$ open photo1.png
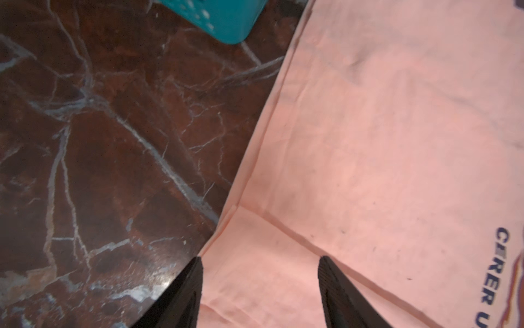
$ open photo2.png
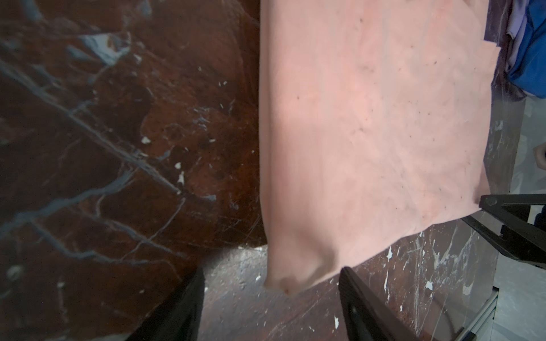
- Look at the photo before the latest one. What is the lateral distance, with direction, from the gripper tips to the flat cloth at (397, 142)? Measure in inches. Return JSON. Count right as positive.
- {"right_in": 4.7}
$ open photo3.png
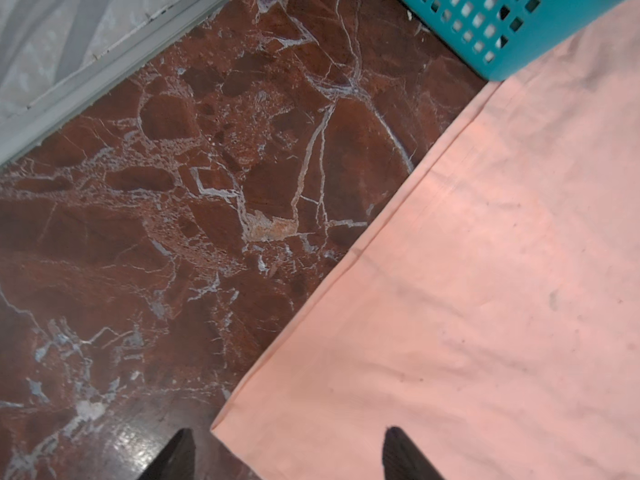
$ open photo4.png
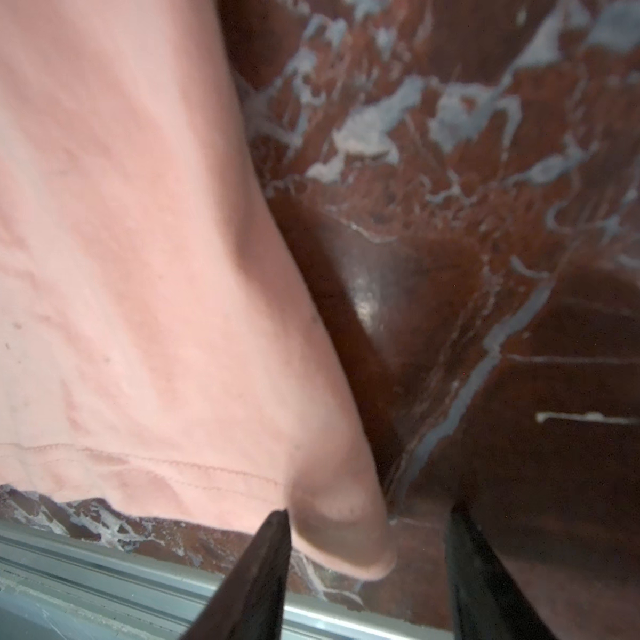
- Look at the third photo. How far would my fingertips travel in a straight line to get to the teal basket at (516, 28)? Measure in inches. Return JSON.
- {"answer_in": 10.6}
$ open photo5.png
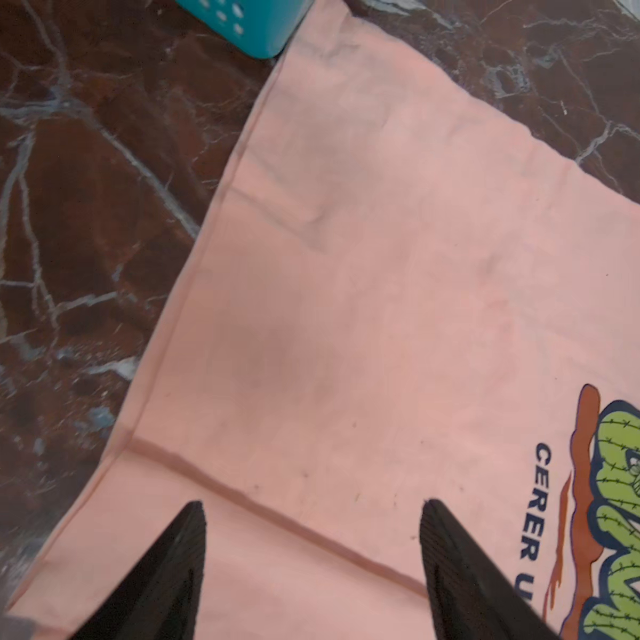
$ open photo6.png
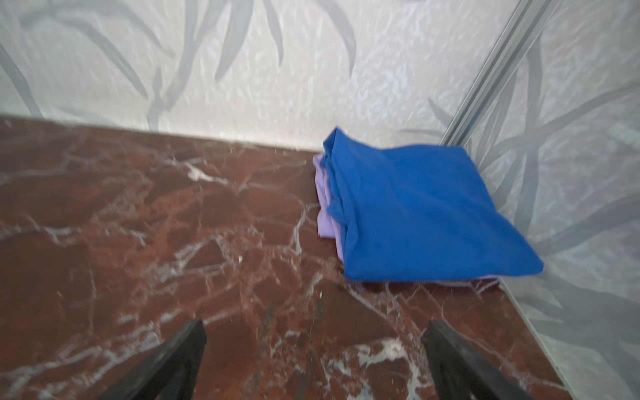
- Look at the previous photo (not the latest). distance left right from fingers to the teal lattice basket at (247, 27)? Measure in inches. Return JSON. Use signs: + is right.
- {"right_in": -1.3}
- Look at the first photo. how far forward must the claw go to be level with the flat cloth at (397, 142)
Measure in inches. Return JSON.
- {"answer_in": 3.4}
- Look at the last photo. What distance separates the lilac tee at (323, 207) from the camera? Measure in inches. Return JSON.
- {"answer_in": 12.9}
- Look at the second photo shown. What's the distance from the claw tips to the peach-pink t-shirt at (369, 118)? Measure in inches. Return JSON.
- {"answer_in": 4.1}
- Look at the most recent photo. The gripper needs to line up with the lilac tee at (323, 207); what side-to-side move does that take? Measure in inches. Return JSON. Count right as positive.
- {"right_in": 0.8}
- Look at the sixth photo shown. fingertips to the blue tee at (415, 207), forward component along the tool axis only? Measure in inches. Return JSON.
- {"answer_in": 8.9}
